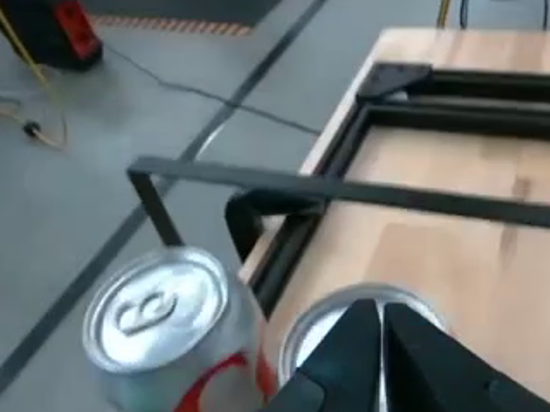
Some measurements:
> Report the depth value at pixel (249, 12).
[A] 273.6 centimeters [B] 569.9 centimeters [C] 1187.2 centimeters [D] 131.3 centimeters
A
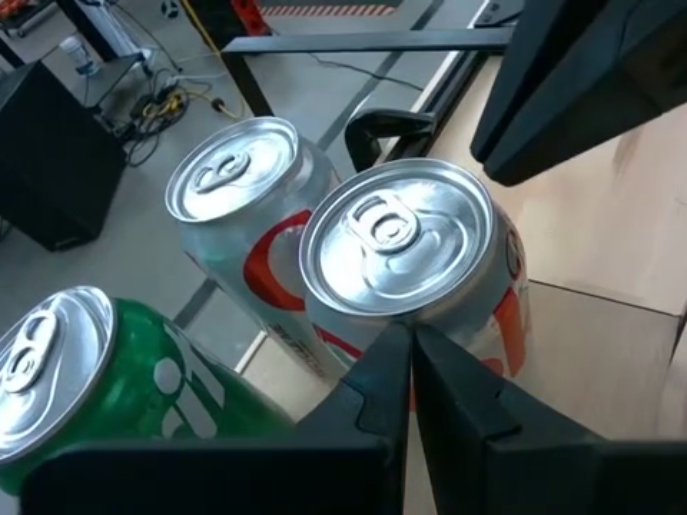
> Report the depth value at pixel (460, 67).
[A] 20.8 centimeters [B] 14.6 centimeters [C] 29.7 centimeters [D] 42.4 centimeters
D
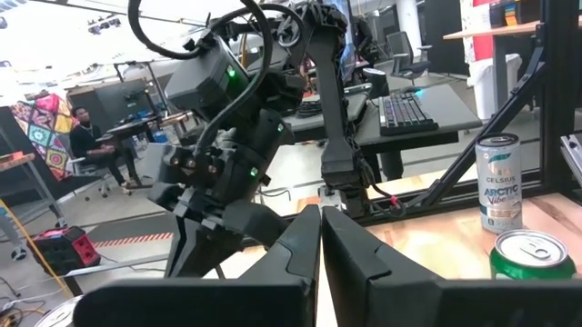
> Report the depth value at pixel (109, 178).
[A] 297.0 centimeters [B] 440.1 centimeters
B
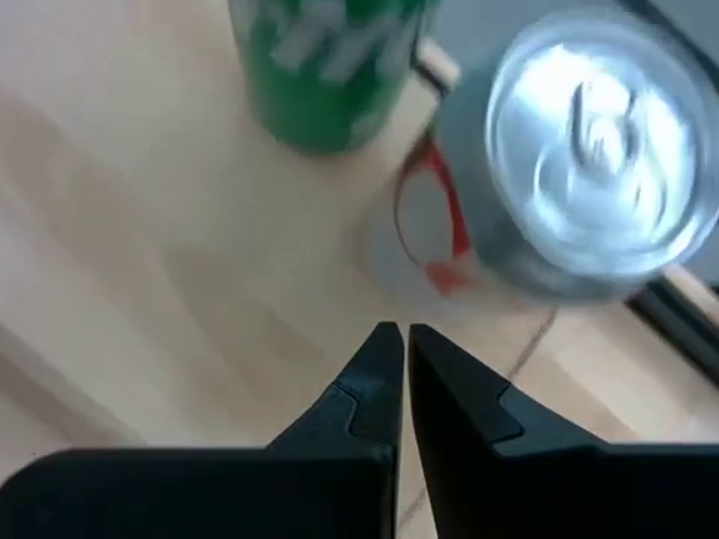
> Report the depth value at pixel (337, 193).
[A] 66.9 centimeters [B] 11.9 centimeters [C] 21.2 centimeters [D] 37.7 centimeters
C
